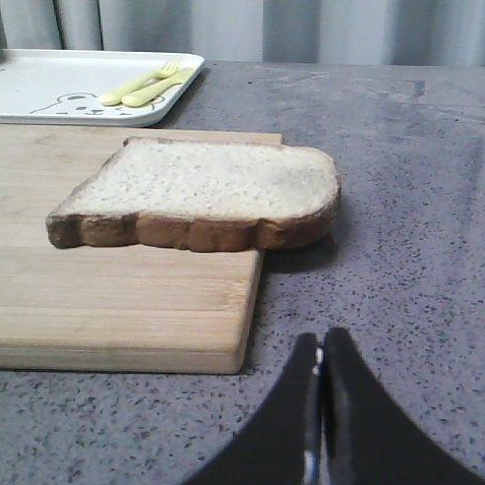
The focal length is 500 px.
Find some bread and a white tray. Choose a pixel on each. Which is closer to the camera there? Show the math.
Bread: at (204, 197), depth ≈ 26.4 cm
White tray: at (47, 85), depth ≈ 55.1 cm
Comparison: 26.4 < 55.1
Answer: bread
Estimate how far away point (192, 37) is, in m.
0.73
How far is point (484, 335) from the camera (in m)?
0.23
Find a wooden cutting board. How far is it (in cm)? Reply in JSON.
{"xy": [134, 307], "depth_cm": 21.1}
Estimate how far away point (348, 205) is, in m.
0.33
